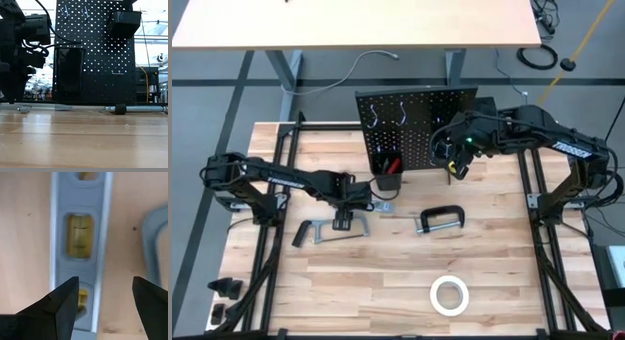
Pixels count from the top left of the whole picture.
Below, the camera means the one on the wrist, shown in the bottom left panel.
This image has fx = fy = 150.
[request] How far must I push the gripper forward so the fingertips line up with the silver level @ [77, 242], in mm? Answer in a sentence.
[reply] The approach-axis offset between the TCP and the silver level @ [77, 242] is 12 mm.
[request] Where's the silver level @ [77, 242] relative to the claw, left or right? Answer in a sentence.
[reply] To bring the tool in line with the silver level @ [77, 242], nudge it left.
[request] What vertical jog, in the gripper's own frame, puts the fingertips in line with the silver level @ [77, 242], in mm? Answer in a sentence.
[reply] In the gripper's own frame, the silver level @ [77, 242]'s up/down displacement from the approach line is 28 mm up.
